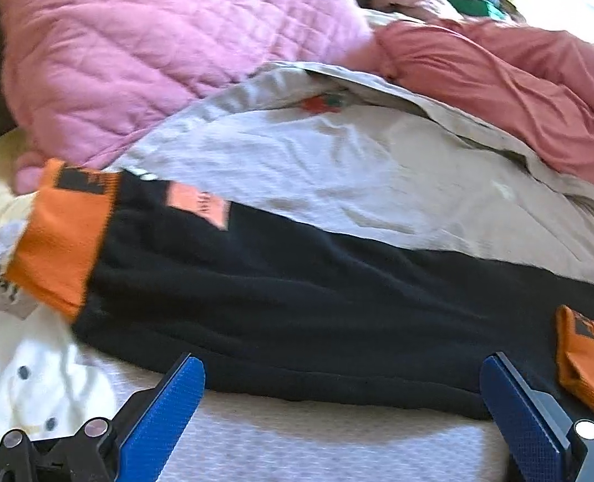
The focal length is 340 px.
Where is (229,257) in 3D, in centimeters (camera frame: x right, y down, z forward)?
(-4.0, 1.0, 20.0)

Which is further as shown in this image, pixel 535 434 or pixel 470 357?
pixel 470 357

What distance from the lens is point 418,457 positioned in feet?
0.47

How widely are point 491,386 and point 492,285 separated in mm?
181

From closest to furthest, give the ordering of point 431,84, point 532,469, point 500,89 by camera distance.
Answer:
point 532,469 < point 500,89 < point 431,84

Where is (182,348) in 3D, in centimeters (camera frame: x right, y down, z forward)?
(-6.1, 5.4, 16.4)

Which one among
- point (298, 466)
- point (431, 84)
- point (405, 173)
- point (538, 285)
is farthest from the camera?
point (431, 84)

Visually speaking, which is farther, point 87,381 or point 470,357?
point 470,357

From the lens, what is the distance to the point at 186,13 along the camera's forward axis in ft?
1.14

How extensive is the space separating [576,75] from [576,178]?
0.22 meters

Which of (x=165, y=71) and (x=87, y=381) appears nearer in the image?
(x=87, y=381)

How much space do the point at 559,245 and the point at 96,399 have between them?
17.85 inches

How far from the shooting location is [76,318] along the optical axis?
152mm

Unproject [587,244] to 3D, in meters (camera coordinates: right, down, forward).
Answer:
(0.373, -0.003, 0.325)

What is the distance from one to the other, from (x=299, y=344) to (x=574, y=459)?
0.15 m

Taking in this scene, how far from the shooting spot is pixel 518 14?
1480mm

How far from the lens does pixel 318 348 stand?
17.8cm

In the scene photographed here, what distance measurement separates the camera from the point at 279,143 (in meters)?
0.34

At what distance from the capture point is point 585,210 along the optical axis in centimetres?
40.0

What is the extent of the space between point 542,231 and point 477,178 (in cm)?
10.5

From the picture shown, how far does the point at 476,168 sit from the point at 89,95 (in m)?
0.46

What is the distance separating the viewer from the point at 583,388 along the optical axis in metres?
0.16

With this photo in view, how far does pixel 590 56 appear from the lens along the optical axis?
15.47 inches
